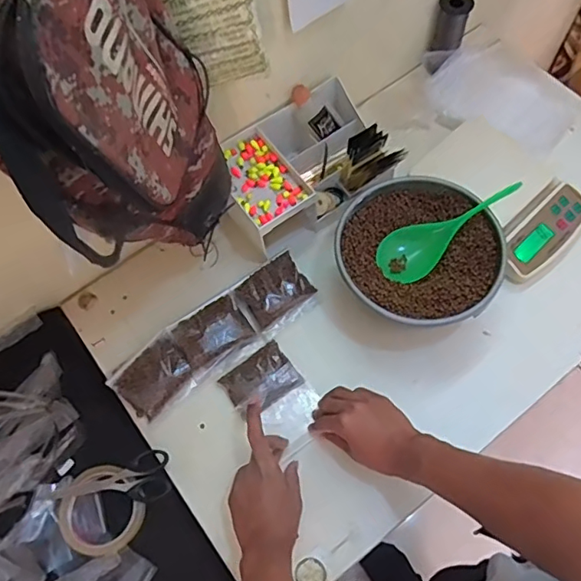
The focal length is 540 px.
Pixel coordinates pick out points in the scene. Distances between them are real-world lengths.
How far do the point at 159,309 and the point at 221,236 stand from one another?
13.7 centimetres

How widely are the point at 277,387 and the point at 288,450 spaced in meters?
0.08

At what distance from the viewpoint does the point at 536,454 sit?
55.48 inches

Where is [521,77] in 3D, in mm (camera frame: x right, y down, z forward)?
(349, -321, 816)

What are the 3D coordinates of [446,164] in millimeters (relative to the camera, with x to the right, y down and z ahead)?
(246, -199, 853)

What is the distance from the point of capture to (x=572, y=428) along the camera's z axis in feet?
4.52

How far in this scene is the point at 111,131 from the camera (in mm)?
381

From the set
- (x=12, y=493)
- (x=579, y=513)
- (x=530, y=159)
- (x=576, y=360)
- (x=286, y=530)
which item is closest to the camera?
(x=579, y=513)

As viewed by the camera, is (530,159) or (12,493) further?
(530,159)

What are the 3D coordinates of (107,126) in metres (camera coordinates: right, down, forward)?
(-0.127, -0.114, 0.375)

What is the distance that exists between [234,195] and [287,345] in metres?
0.21

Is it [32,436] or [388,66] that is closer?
[32,436]

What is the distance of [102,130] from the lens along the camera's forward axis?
372 mm

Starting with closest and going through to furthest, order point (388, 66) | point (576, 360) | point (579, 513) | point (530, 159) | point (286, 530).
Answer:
point (579, 513), point (286, 530), point (576, 360), point (530, 159), point (388, 66)

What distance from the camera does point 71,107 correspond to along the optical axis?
34.2 cm

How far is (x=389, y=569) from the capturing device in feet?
3.79

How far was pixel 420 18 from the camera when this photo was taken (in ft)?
2.71

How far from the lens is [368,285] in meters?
0.64

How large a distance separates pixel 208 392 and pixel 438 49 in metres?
0.63

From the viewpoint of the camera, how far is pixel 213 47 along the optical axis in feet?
1.77

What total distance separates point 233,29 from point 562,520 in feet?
1.65

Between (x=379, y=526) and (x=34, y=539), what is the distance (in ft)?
1.29

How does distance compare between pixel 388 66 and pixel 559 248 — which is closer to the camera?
pixel 559 248
